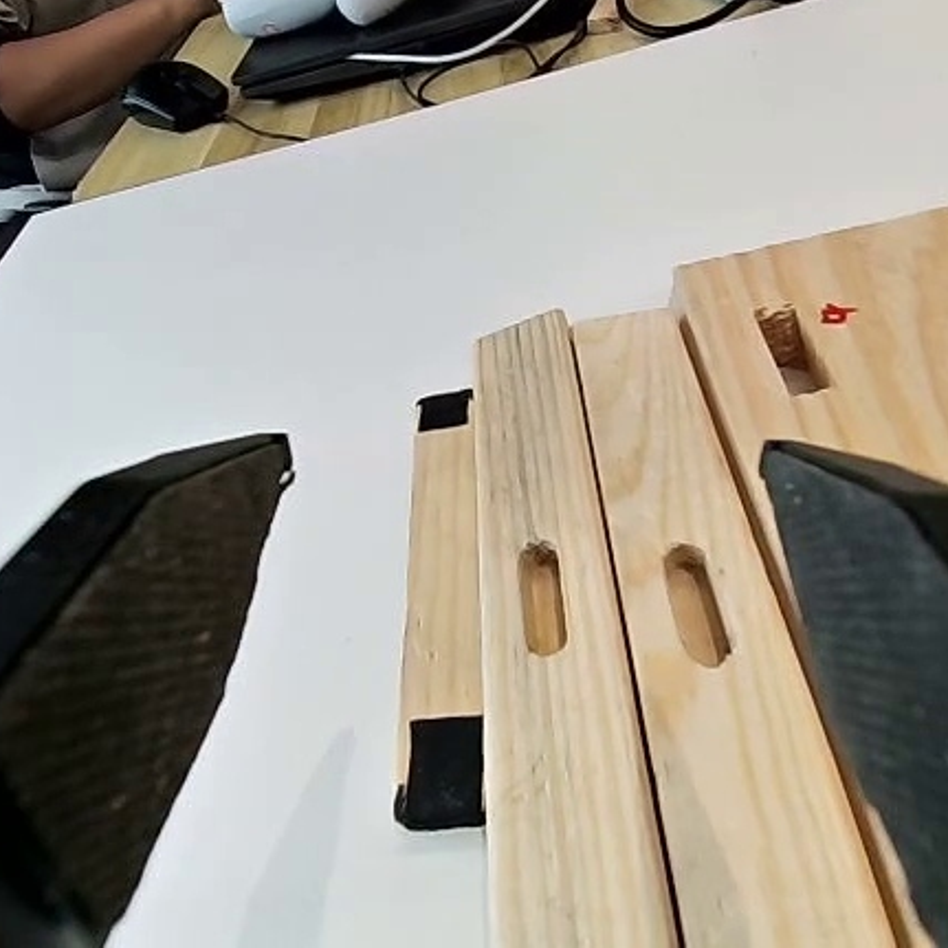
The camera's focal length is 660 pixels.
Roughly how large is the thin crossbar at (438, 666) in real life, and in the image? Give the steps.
Physical size ≈ 13.1 cm
Edge pixels: (438, 397), (438, 830)
Size in pixels = 830 - 397 = 433 px
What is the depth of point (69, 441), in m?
0.286
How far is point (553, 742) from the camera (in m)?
0.146
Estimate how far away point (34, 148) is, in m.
0.773
